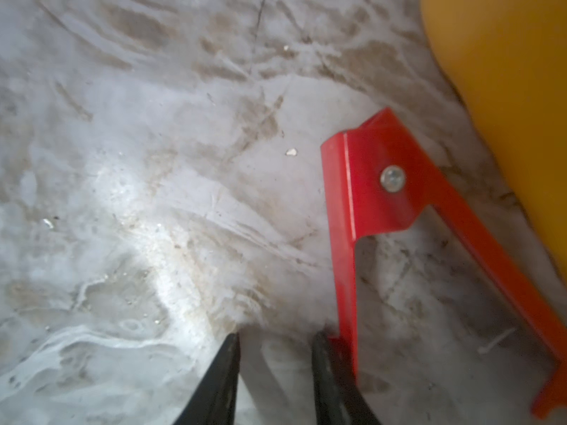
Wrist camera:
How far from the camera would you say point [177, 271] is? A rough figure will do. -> 9 cm, roughly.
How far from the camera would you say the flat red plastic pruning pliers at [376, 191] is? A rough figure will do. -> 7 cm, roughly.
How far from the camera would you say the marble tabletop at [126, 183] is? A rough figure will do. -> 9 cm, roughly.
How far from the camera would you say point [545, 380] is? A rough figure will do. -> 10 cm, roughly.
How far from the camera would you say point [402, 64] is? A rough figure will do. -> 9 cm, roughly.
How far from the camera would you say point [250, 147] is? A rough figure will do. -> 9 cm, roughly.
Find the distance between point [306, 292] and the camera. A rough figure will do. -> It's about 10 cm away.
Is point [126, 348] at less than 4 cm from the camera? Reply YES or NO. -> NO
